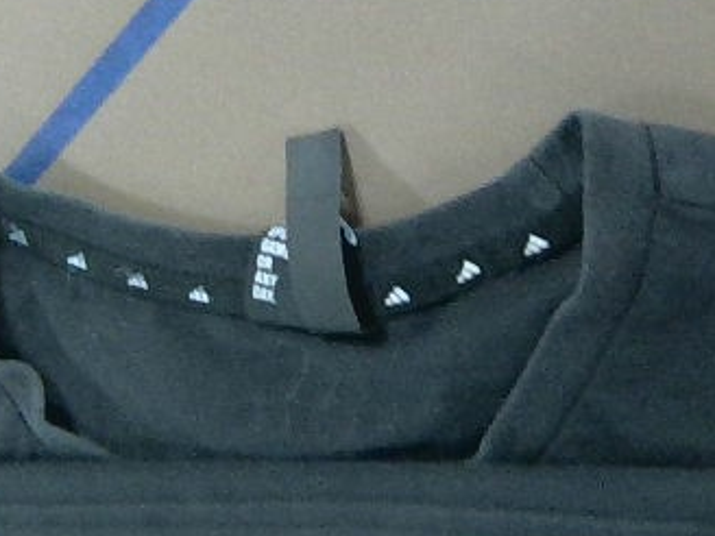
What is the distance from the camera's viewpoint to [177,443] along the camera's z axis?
11.65 inches

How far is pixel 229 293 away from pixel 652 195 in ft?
0.379

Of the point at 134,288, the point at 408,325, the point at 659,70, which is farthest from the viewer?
the point at 134,288

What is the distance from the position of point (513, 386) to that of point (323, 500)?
0.059 metres

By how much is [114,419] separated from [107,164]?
0.076 metres

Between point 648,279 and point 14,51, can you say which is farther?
point 14,51

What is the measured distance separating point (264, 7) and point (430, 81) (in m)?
0.050

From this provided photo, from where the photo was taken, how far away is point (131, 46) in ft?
0.923

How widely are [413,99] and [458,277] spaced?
48 millimetres

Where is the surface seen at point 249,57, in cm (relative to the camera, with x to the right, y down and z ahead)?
(-3.0, -5.8, 27.2)

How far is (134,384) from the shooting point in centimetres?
29.7

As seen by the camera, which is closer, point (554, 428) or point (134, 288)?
point (554, 428)

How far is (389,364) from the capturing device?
269mm

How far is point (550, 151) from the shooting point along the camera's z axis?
9.64 inches

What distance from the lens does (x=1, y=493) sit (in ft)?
1.012

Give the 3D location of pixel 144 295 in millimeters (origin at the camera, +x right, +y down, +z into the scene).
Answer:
(-61, 8, 291)

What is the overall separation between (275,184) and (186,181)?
2.7cm

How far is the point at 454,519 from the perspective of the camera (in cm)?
26.3

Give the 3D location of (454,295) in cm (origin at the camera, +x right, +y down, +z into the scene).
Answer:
(2.5, 0.7, 26.1)

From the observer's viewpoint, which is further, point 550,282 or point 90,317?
point 90,317

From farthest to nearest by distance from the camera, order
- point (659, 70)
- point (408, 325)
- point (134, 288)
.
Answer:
point (134, 288) → point (408, 325) → point (659, 70)

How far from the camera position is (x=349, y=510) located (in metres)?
0.271

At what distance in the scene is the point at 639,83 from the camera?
243mm
